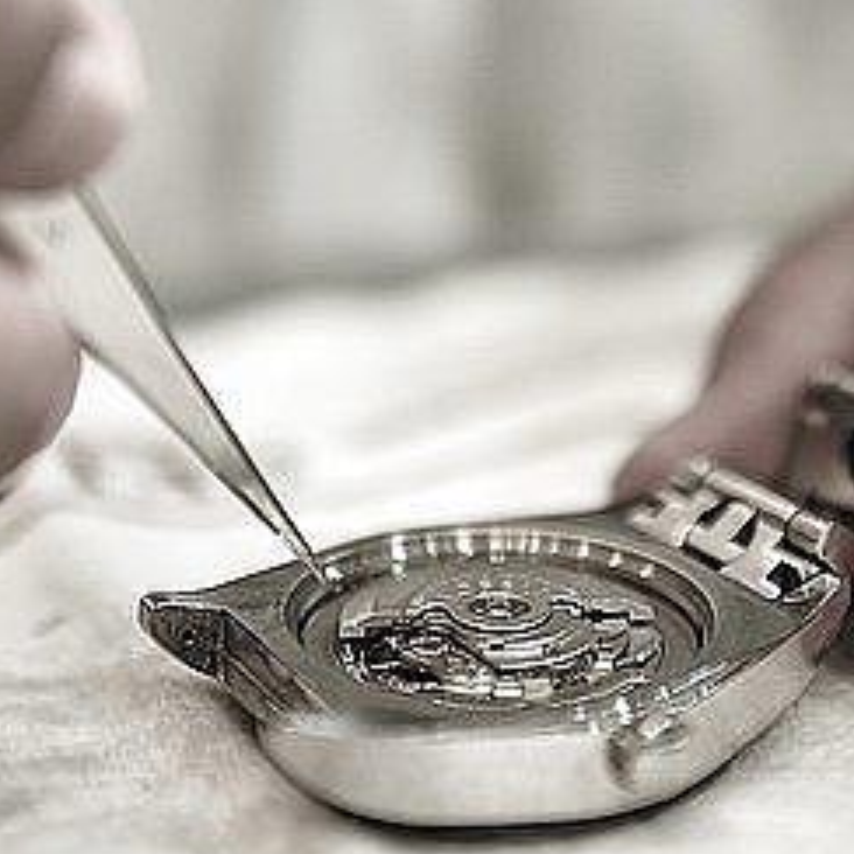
What's the z-distance of the metal watch holder from the camera? Roughly is fine. Answer: 242 mm.
What's the depth of the silver metal tool in this frame? Roughly is fine. Answer: 227 mm.
